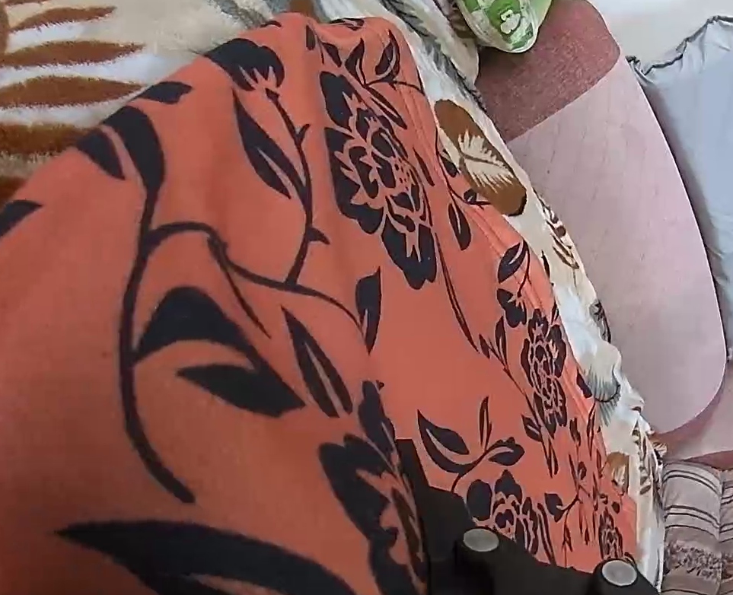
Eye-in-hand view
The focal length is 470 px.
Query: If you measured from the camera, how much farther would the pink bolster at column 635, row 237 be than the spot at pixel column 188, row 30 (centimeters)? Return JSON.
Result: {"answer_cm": 41.2}
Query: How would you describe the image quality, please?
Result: Well lit but slightly soft.
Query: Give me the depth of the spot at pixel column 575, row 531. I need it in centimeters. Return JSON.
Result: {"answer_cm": 23.6}
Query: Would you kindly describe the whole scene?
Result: An orange fabric with dark flowers and leaves fills much of the view, resting on cream bedding with a brown leaf pattern. To the right are a pink, rounded cushion-like item, a pale grey-blue one and a striped, patterned fabric, with part of a green and white item at the top. Part of a black gripper with two round metallic fasteners is visible at the bottom.
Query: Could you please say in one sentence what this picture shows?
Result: It shows a close view of an orange fabric with a dark floral pattern, lying over patterned bedding with cushion-like items beside it.
